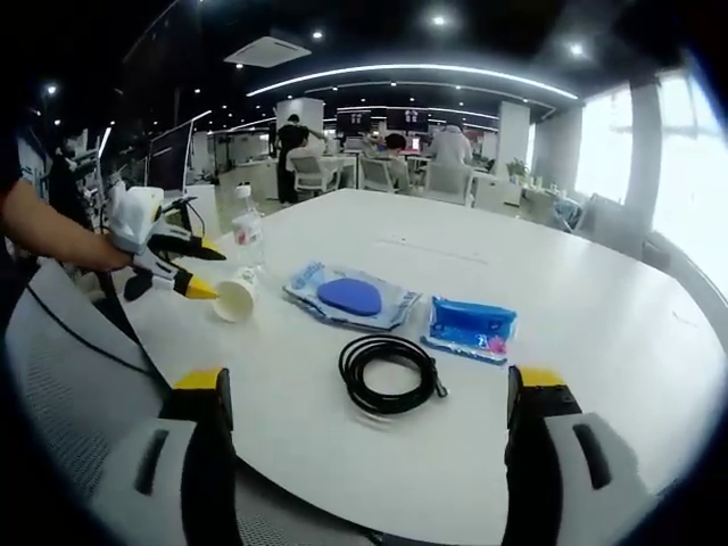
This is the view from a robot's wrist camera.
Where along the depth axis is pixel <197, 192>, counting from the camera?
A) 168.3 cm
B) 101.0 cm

A) 168.3 cm

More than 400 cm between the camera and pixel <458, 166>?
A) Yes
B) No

B) No

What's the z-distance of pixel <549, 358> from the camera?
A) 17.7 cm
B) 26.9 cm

B) 26.9 cm

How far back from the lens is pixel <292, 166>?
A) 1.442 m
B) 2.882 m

B) 2.882 m

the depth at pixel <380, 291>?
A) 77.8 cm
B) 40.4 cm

B) 40.4 cm

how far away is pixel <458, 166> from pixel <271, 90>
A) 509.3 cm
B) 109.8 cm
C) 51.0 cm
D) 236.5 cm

A) 509.3 cm

